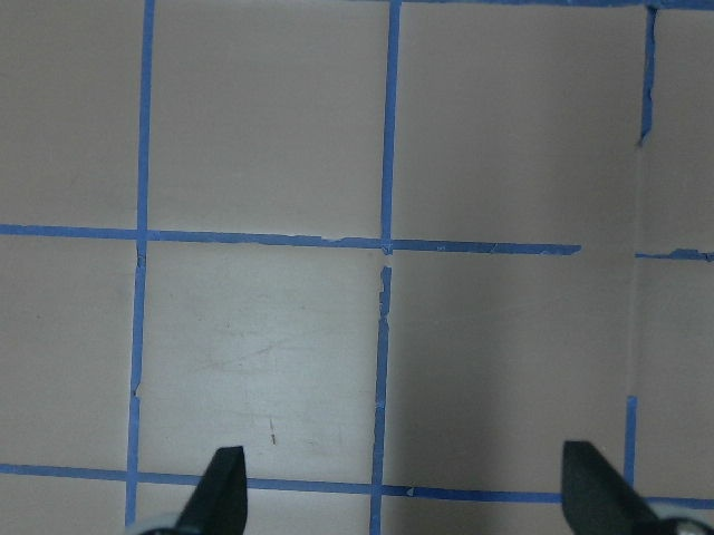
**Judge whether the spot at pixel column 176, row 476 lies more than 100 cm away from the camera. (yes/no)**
no

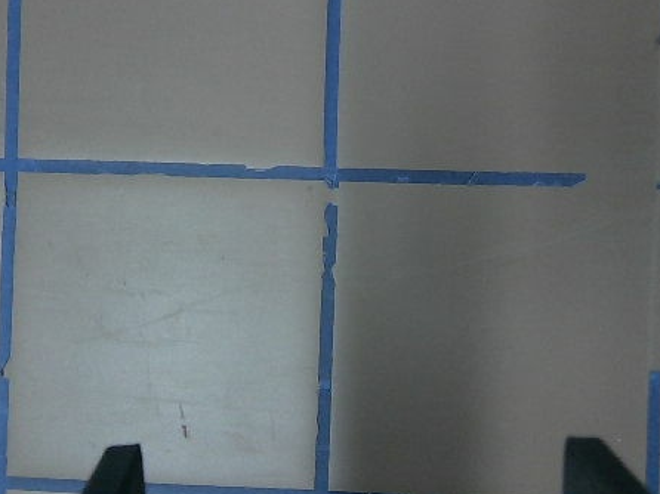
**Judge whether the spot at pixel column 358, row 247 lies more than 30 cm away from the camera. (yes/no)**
yes

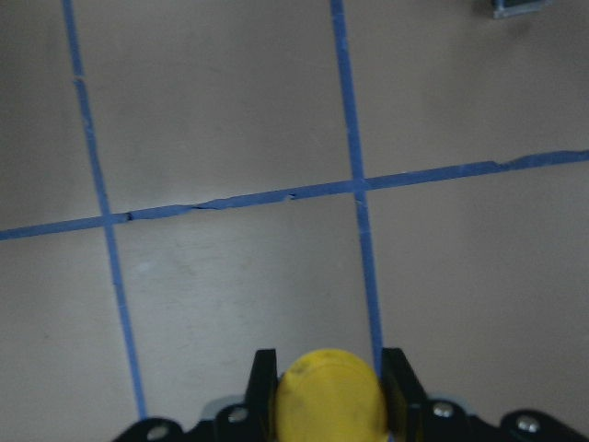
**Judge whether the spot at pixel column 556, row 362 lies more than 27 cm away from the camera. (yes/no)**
yes

